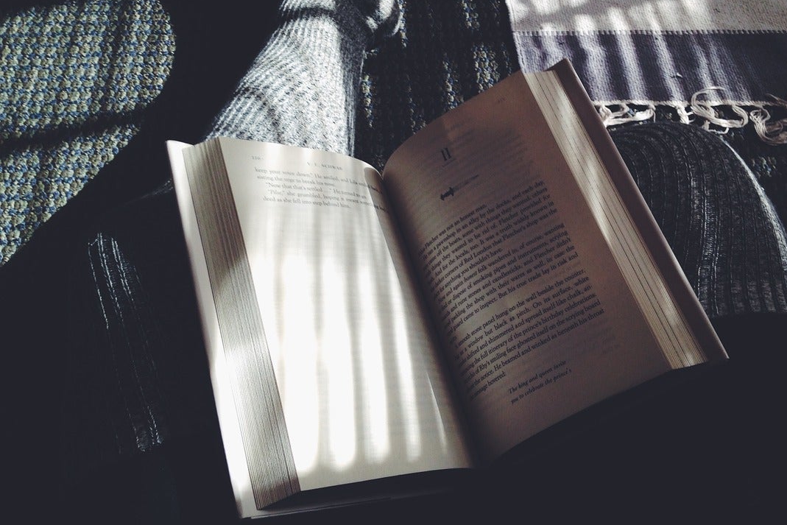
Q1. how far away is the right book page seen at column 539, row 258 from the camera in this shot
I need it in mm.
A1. 510

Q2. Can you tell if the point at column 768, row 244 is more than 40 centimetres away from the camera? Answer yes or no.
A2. Yes.

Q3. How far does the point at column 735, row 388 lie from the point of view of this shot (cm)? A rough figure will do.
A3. 53

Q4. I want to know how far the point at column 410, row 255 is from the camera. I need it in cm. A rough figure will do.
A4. 56

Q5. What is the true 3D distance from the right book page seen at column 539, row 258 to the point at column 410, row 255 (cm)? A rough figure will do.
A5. 9

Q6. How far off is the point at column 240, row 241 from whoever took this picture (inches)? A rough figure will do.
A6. 19

